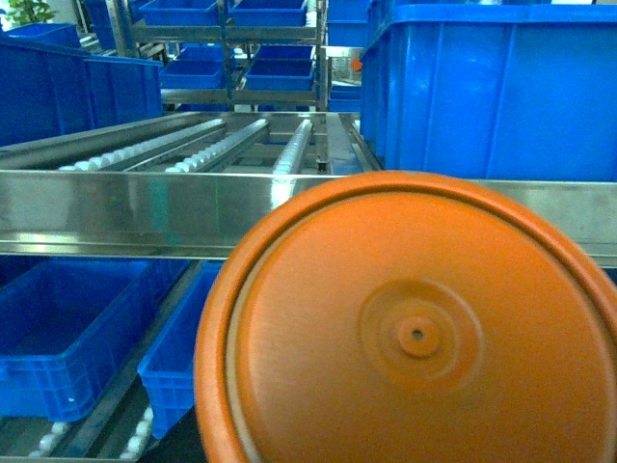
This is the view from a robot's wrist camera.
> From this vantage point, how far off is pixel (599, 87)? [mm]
362
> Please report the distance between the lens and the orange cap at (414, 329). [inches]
3.5
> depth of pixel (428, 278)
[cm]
9.6
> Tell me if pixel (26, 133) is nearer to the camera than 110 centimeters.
Yes
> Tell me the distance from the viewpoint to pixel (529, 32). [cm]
34.6
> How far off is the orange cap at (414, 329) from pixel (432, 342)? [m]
0.005
